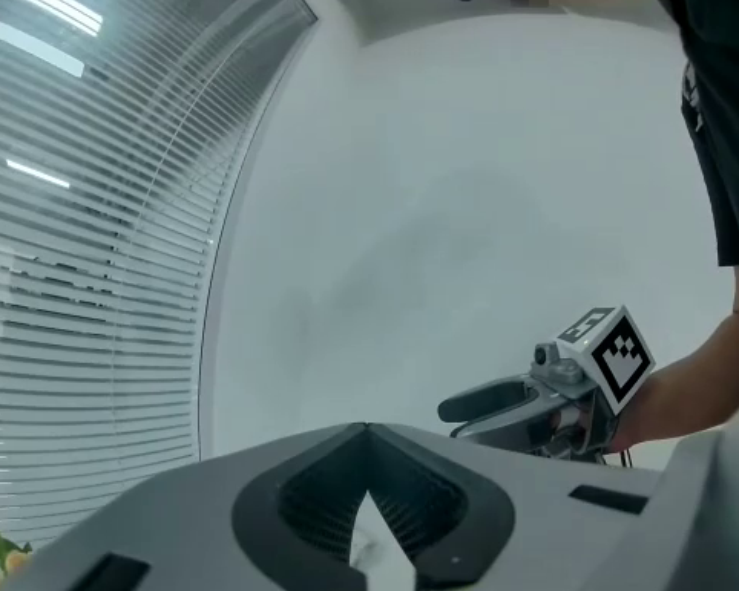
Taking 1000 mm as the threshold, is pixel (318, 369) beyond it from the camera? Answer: no
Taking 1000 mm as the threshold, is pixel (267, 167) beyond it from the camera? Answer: no
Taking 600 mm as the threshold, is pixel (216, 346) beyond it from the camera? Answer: no
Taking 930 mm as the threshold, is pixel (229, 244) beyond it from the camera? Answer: no
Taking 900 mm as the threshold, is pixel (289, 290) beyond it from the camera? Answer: no
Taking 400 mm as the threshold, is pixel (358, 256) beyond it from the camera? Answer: yes
